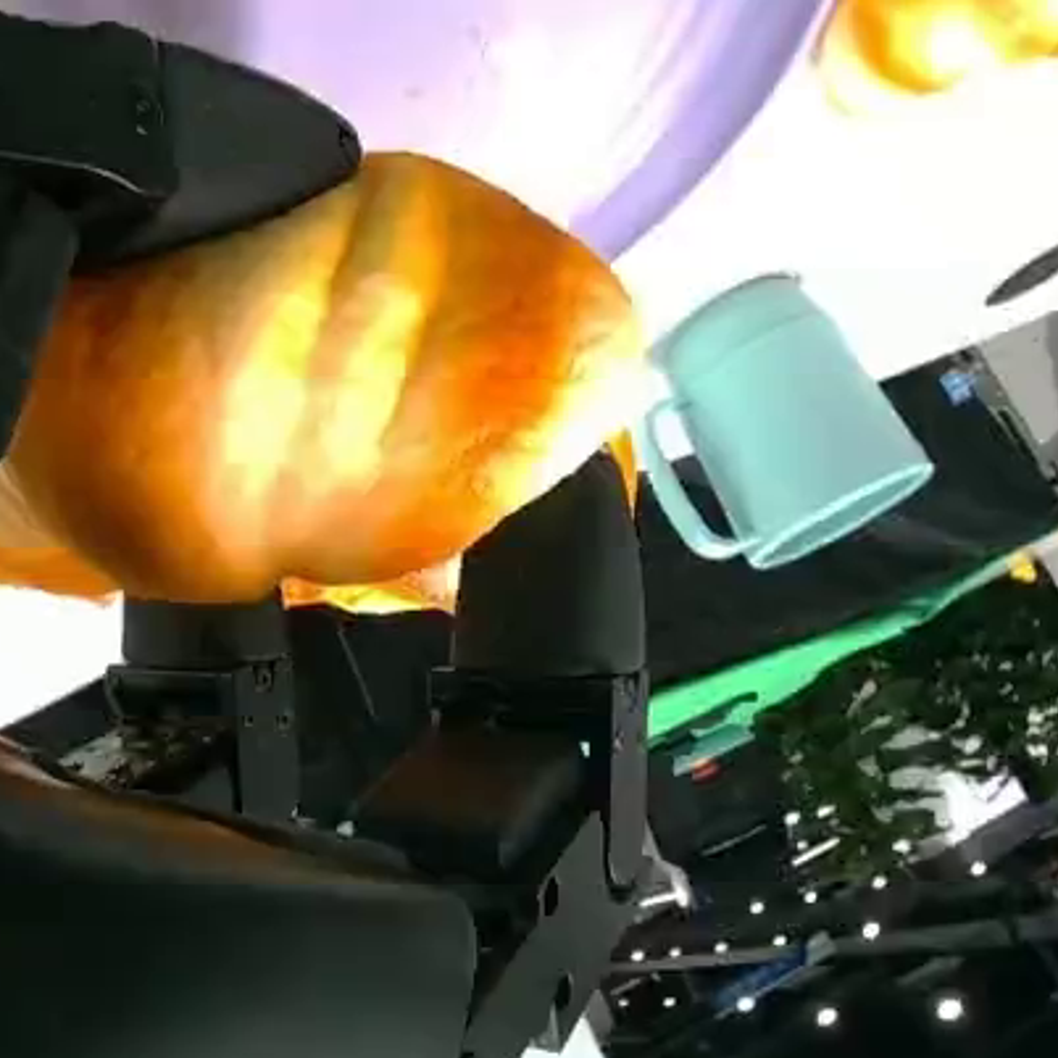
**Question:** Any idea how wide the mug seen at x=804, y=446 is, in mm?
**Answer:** 91 millimetres

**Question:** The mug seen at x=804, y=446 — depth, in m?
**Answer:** 0.381 metres

